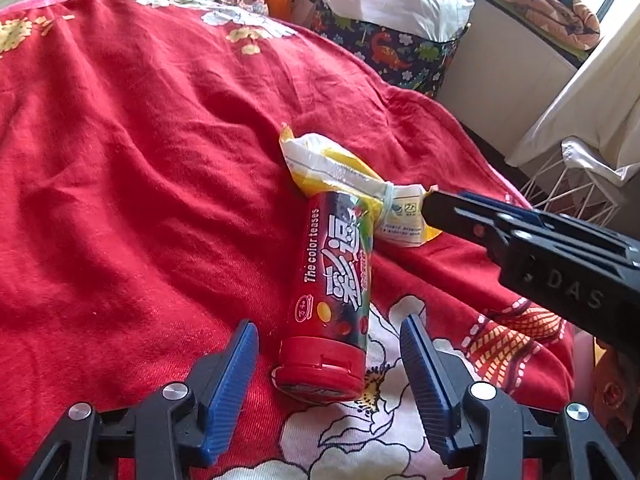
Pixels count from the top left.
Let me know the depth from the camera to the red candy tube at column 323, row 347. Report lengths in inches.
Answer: 4.5 in
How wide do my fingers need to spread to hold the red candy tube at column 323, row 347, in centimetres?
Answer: 3.1 cm
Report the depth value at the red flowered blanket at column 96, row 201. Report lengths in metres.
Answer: 0.129 m
